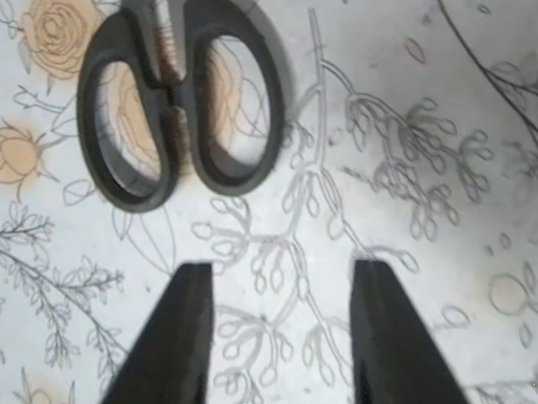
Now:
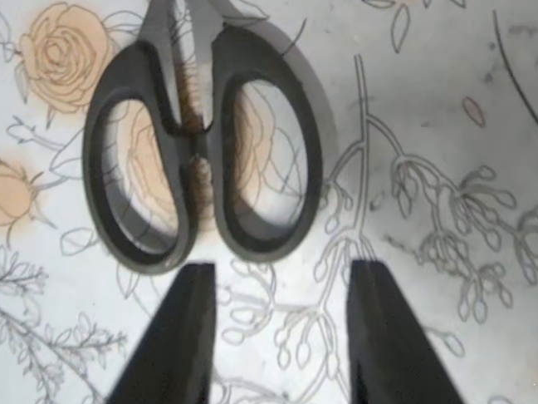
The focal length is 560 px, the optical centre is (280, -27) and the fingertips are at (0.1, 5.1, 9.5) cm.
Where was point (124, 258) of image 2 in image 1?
[117, 201]
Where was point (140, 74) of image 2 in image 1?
[123, 38]
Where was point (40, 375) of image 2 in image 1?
[50, 314]
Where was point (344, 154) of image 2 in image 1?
[303, 97]
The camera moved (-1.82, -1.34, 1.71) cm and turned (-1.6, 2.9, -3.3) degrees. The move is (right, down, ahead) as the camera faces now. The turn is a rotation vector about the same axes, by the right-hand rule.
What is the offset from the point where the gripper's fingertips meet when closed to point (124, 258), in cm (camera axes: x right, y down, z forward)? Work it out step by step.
Same point in image 1: (117, 201)
Lens distortion: small
Without the rotation = (117, 201) rotated by (1.6, -2.9, 3.3) degrees = (75, 176)
Shift in y = 176 - 258 = -82 px
Pixels from centre = 176 - (-27) = 203 px
Depth = (focal length × move down - pixels from centre × move ahead) / shift = (560 × (-1.34) - 203 × 1.71) / (-82) = (-750.4 - 347.13) / (-82) = -1097.53 / (-82) = 13.4 cm
Right of the camera ≈ -3.7 cm
Down from the camera ≈ 6.4 cm
From the fingertips = (right, down, depth) - fingertips = (-3.7, 6.4, 13.4) - (0.1, 5.1, 9.5) = (-3.8, 1.3, 3.9) cm
If I closed now, would that point be between the fingertips? no
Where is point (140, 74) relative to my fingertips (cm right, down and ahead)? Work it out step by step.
Same point in image 1: (123, 38)
Lens distortion: small
Without the rotation = (123, 38) rotated by (1.6, -2.9, 3.3) degrees = (89, 13)
Shift in y = 13 - 74 = -61 px
Pixels from centre = 13 - (-27) = 40 px
Depth = (focal length × move down - pixels from centre × move ahead) / shift = (560 × (-1.34) - 40 × 1.71) / (-61) = (-750.4 - 68.4) / (-61) = -818.8 / (-61) = 13.4 cm
Right of the camera = (x - centre x) × depth / focal length = (140 - 280) × 13.4 / 560 = -3.4 cm
Down from the camera = (y - centre y) × depth / focal length = (74 - (-27)) × 13.4 / 560 = 2.4 cm
From the fingertips = (right, down, depth) - fingertips = (-3.4, 2.4, 13.4) - (0.1, 5.1, 9.5) = (-3.5, -2.7, 3.9) cm
If I closed now, would that point be between the fingertips? no
